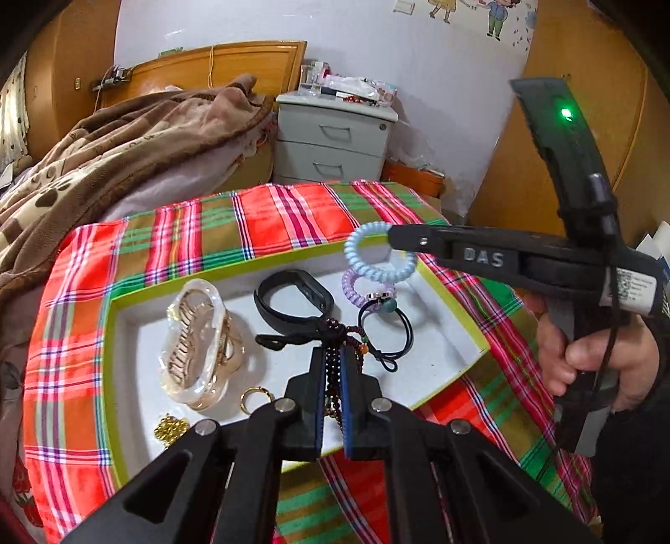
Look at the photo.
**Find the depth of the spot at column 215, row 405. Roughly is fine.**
Roughly 15 cm

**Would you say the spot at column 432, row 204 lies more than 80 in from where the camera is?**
No

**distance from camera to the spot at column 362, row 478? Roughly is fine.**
Roughly 14 cm

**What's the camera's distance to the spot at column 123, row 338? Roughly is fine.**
Roughly 16 cm

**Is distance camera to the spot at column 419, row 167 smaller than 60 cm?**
No

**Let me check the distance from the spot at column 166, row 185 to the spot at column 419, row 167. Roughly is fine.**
Roughly 104 cm

